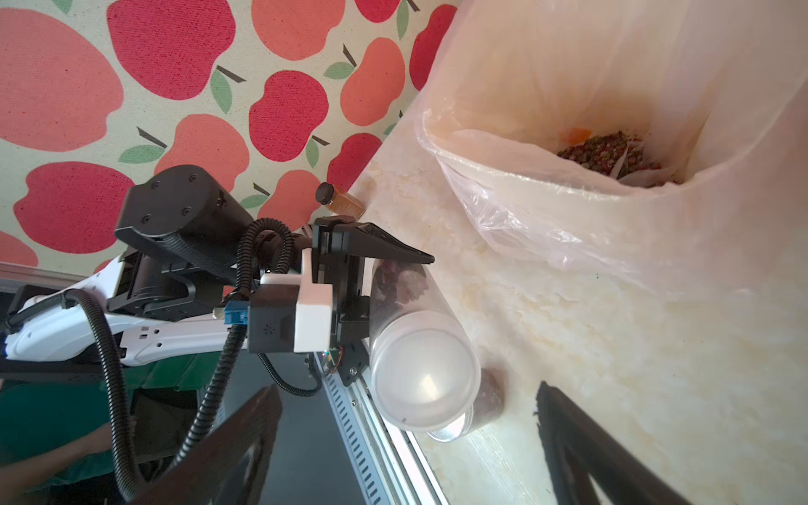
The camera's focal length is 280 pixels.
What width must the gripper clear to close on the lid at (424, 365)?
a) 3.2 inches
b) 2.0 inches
b

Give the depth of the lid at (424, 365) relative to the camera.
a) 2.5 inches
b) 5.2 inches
b

